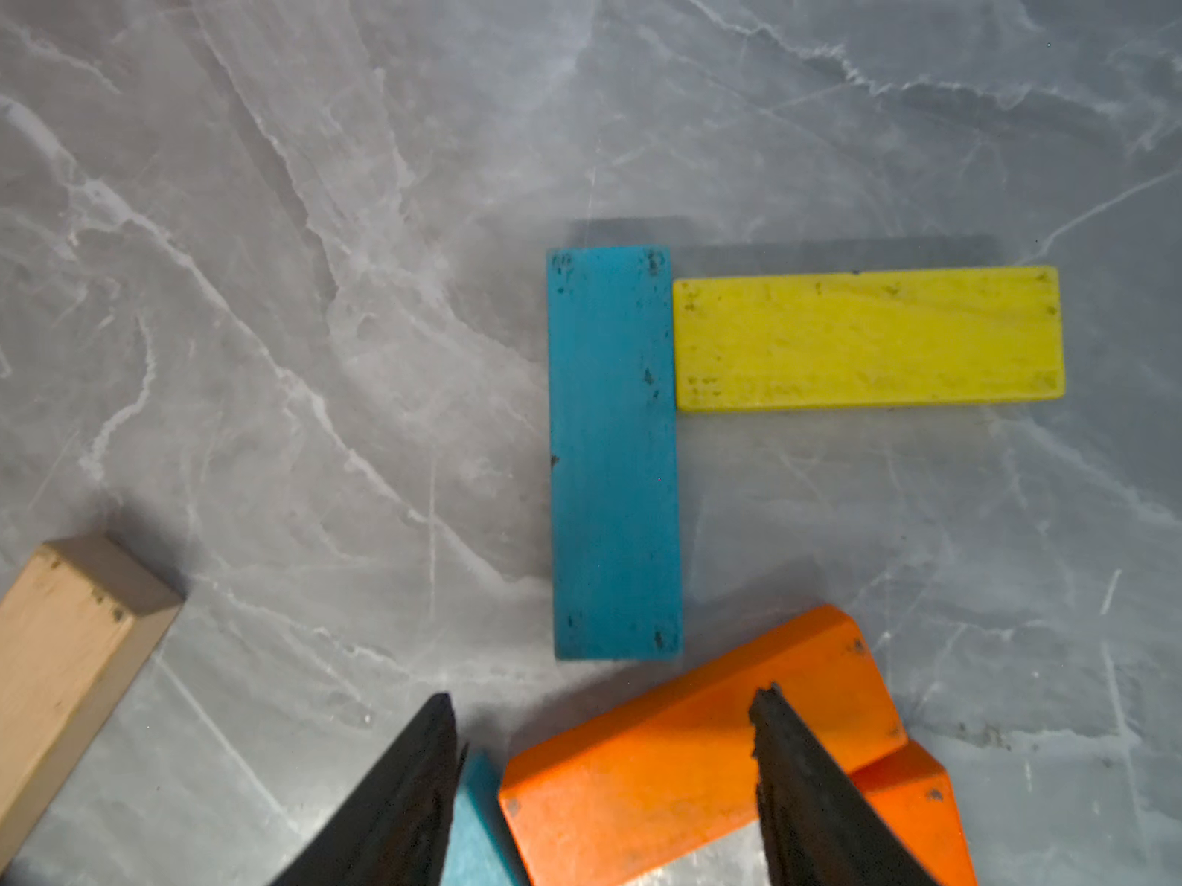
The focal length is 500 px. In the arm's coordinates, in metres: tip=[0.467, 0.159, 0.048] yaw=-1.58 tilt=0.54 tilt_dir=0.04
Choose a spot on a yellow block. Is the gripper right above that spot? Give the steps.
Yellow block: at (866, 336)
Spot straight below the gripper: (613, 657)
Offset right in the image: about 0.058 m
Offset up in the image: about 0.075 m
Image right, in the arm's axes = (cos(yaw), sin(yaw)) = (cos(-1.58), sin(-1.58)) = (-0.009, -1.000)
Image up, in the arm's axes = (-sin(yaw), cos(yaw)) = (1.000, -0.009)
Move = offset right * image right + offset up * image up = 0.058 * (-0.009, -1.000) + 0.075 * (1.000, -0.009) = (0.074, -0.059) m
Target = tip + move = (0.467, 0.159) + (0.074, -0.059) = (0.541, 0.100) m
Distance to move = sqrt(0.074^2 + (-0.059)^2) = 0.095 m
Lined up (within 0.02 m)? 0.095 >= 0.02, so no
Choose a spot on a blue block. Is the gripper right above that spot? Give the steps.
Blue block: at (616, 455)
Spot straight below the gripper: (613, 657)
Offset right in the image: about 0.001 m
Offset up in the image: about 0.048 m
Image right, in the arm's axes = (cos(yaw), sin(yaw)) = (cos(-1.58), sin(-1.58)) = (-0.009, -1.000)
Image up, in the arm's axes = (-sin(yaw), cos(yaw)) = (1.000, -0.009)
Move = offset right * image right + offset up * image up = 0.001 * (-0.009, -1.000) + 0.048 * (1.000, -0.009) = (0.048, -0.001) m
Target = tip + move = (0.467, 0.159) + (0.048, -0.001) = (0.515, 0.158) m
Distance to move = sqrt(0.048^2 + (-0.001)^2) = 0.048 m
Lined up (within 0.02 m)? 0.048 >= 0.02, so no
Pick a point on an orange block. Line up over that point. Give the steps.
Orange block: at (679, 764)
Spot straight below the gripper: (613, 657)
Offset right in the image: about 0.015 m
Offset up in the image: about -0.018 m
Image right, in the arm's axes = (cos(yaw), sin(yaw)) = (cos(-1.58), sin(-1.58)) = (-0.009, -1.000)
Image up, in the arm's axes = (-sin(yaw), cos(yaw)) = (1.000, -0.009)
Move = offset right * image right + offset up * image up = 0.015 * (-0.009, -1.000) + (-0.018) * (1.000, -0.009) = (-0.018, -0.015) m
Target = tip + move = (0.467, 0.159) + (-0.018, -0.015) = (0.449, 0.144) m
Distance to move = sqrt((-0.018)^2 + (-0.015)^2) = 0.023 m
Already lined up (within 0.02 m)? 0.023 >= 0.02, so no
